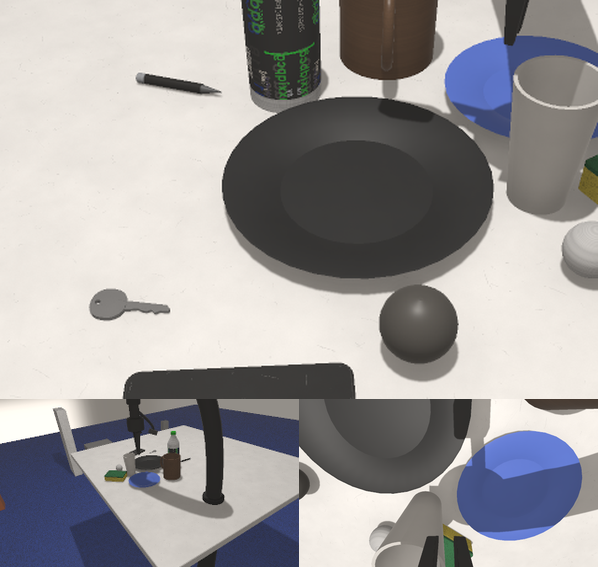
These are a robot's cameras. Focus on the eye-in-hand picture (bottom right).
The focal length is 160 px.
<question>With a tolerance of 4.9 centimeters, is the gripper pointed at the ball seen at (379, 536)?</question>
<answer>No.</answer>
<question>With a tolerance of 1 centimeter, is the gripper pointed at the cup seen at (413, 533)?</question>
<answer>No.</answer>
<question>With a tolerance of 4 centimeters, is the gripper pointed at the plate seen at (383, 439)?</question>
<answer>No.</answer>
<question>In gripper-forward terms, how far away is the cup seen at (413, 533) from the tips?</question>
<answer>1.9 centimeters.</answer>
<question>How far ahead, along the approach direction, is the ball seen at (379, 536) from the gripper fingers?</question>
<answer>8.5 centimeters.</answer>
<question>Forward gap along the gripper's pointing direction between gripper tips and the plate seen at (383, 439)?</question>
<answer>11.3 centimeters.</answer>
